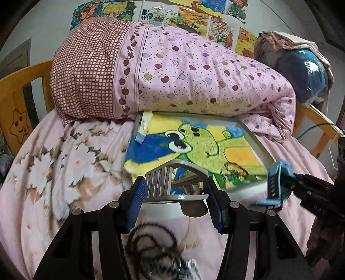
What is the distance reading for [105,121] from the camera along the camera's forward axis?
13.83 inches

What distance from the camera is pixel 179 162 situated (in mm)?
110

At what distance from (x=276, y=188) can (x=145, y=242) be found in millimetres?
197

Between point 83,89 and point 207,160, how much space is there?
1.164 ft

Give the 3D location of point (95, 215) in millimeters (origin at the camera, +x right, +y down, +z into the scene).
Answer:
(-48, 43, 62)

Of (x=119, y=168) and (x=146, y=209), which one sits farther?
(x=119, y=168)

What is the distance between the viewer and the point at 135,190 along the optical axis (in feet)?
0.283

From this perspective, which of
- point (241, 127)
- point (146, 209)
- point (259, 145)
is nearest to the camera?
point (146, 209)

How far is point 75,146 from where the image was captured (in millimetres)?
256

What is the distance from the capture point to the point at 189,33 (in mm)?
349

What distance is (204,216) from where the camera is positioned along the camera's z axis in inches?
7.46

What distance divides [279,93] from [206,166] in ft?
1.217

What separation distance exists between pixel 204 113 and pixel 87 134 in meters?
0.341

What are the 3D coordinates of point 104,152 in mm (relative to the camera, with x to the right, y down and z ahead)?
(-152, 15, 266)

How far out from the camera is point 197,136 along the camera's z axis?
36.3 cm

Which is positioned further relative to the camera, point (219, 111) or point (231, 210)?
point (219, 111)

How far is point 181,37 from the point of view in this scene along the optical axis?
1.020 feet
